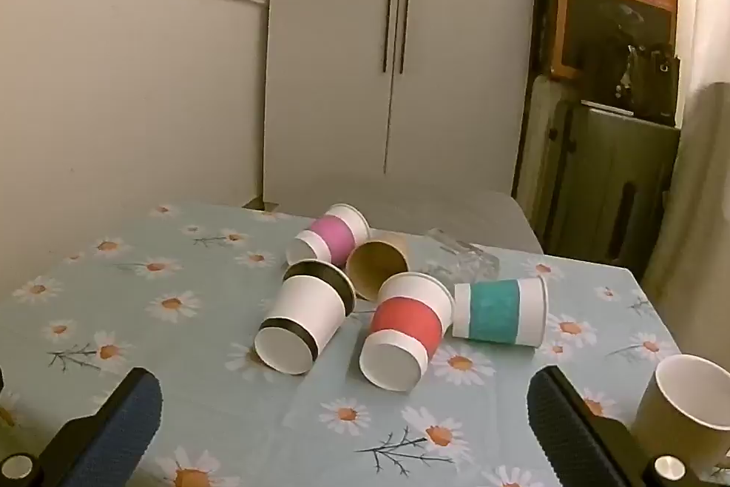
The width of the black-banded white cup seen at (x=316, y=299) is 5.9 cm.
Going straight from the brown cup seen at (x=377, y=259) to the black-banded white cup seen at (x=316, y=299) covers 12.8 cm.
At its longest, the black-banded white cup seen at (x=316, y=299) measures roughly 10.9 cm.
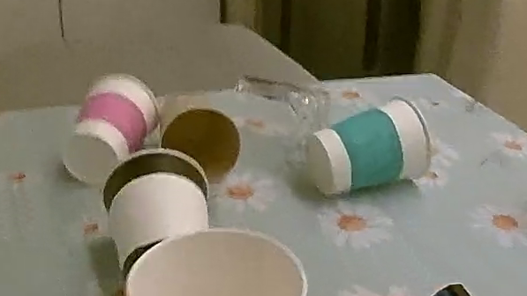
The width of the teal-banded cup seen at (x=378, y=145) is 6.1 cm.
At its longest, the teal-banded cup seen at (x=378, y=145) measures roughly 10.5 cm.
